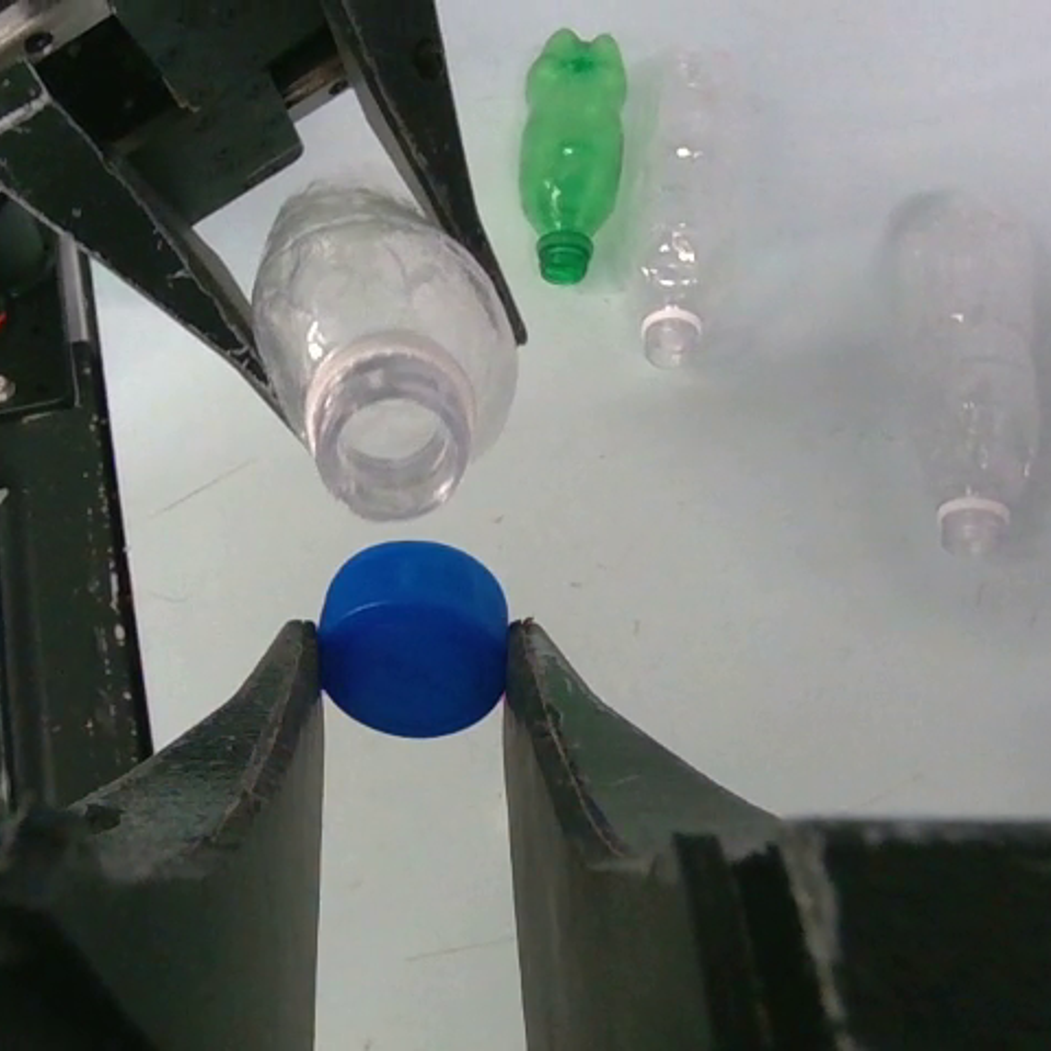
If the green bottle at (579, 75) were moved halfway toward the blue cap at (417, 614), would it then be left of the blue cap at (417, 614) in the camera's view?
No
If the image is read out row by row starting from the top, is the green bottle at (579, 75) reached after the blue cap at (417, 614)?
No
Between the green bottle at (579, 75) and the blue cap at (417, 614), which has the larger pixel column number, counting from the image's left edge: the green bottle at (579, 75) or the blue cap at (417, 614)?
The green bottle
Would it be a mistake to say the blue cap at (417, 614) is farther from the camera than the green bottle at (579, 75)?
Yes
